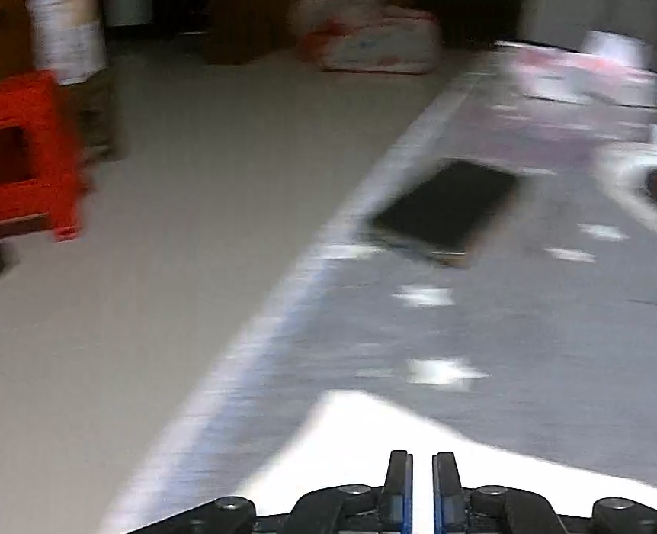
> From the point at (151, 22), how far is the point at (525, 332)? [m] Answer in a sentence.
The Euclidean distance from the point at (151, 22) to the point at (525, 332) measures 4.74 metres.
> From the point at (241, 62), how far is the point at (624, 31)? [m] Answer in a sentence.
The Euclidean distance from the point at (241, 62) to the point at (624, 31) measures 3.09 metres.
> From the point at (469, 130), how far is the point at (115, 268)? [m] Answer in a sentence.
The Euclidean distance from the point at (469, 130) to the point at (115, 268) measures 1.29 metres.
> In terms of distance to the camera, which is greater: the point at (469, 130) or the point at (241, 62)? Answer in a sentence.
Between the point at (241, 62) and the point at (469, 130), the one that lies farther from the camera is the point at (241, 62).
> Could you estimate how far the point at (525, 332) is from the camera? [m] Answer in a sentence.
Judging by eye, the point at (525, 332) is 0.30 metres from the camera.
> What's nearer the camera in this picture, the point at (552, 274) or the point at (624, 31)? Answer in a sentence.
When the point at (552, 274) and the point at (624, 31) are compared by distance to the camera, the closer is the point at (552, 274).
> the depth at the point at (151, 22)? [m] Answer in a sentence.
Judging by eye, the point at (151, 22) is 4.25 metres from the camera.
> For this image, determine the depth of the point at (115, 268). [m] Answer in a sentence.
Relative to the camera, the point at (115, 268) sits at a depth of 1.61 metres.
